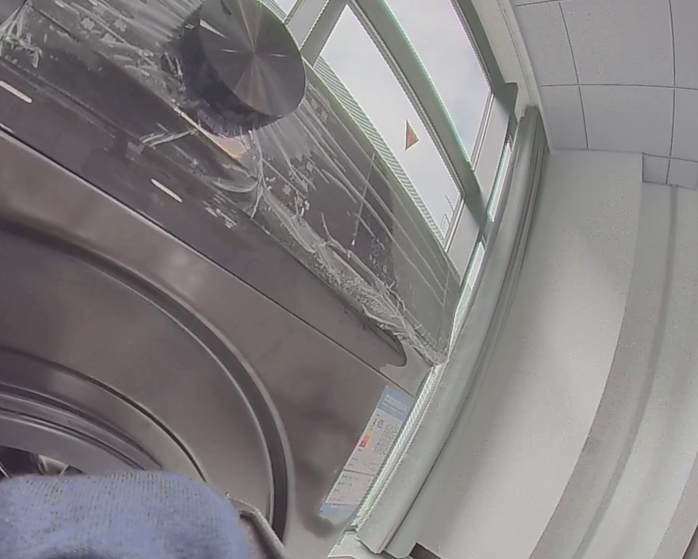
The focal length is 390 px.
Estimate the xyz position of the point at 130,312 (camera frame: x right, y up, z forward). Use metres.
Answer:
(-0.089, -0.014, 0.141)

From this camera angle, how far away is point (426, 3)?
1.639 meters

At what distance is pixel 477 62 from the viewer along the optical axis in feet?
7.098

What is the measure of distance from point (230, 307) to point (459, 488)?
2345 mm

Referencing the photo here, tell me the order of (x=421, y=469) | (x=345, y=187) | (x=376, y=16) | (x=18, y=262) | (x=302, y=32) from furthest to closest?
(x=421, y=469) → (x=376, y=16) → (x=302, y=32) → (x=345, y=187) → (x=18, y=262)

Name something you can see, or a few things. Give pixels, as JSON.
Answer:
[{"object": "cloth", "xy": [88, 551]}]

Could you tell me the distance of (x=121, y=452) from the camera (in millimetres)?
146

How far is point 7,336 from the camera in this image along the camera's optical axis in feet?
0.341

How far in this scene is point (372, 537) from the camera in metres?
1.861

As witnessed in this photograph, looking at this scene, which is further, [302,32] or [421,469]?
[421,469]

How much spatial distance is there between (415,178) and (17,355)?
6.392 feet

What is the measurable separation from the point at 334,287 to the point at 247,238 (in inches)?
2.72

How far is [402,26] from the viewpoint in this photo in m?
1.551

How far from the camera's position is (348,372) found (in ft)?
0.854

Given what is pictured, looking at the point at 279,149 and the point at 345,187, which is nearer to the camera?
the point at 279,149

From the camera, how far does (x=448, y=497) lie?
2091mm

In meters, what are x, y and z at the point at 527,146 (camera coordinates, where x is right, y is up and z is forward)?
(1.165, 0.819, 2.448)

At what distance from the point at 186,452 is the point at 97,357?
0.261 ft
